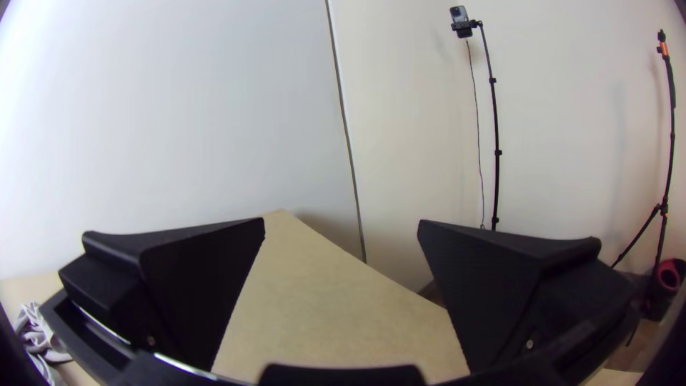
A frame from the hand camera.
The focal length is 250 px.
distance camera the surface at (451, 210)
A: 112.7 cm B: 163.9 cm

A

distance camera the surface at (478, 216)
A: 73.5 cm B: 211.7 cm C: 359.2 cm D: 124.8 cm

D

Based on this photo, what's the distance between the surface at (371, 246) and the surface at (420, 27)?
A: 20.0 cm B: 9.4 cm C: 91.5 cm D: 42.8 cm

C

